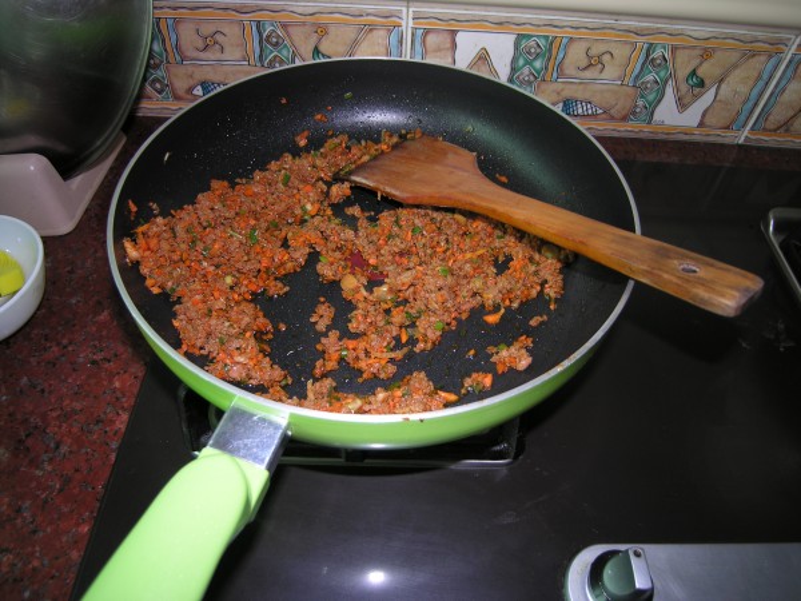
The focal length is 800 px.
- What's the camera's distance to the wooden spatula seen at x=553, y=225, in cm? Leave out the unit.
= 46.8
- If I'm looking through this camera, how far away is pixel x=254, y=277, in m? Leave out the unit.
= 0.519
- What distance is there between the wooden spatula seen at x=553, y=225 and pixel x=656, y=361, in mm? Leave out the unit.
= 118
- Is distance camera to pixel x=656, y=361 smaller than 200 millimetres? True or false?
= False.
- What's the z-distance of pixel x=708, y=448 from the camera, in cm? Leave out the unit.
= 47.6
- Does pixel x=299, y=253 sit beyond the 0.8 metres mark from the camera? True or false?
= False.
